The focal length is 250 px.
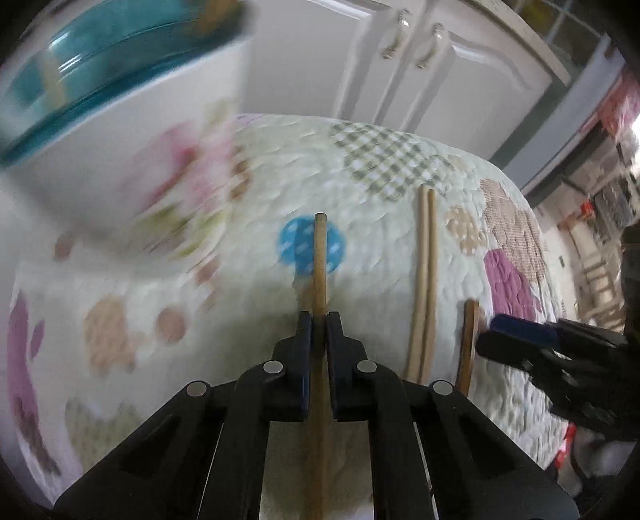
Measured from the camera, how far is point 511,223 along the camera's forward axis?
0.209 metres

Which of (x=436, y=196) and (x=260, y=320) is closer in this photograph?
(x=260, y=320)

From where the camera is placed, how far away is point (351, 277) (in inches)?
5.80

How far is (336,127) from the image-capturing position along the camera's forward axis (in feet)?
0.670

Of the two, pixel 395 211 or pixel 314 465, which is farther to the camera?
pixel 395 211

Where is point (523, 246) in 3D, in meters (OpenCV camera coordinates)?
(0.227, -0.016, 0.199)

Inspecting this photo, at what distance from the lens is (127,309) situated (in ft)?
0.368

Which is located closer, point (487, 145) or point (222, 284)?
point (222, 284)

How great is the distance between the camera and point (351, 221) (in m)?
0.164

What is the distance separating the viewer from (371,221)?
0.551 ft

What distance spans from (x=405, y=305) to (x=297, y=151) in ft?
0.459

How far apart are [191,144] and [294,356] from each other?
8.2 cm

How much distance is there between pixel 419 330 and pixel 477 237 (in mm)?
114

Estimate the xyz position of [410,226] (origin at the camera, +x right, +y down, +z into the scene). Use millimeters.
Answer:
(69, -26, 173)

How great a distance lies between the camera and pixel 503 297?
166 millimetres

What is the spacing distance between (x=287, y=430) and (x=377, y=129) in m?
0.256

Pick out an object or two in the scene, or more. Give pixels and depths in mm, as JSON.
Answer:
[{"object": "single wooden chopstick", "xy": [319, 260], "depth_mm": 144}, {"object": "darker wooden utensil", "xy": [468, 344], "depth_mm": 140}, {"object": "quilted cloth", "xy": [380, 224], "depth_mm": 168}]

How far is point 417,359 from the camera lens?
0.131 m
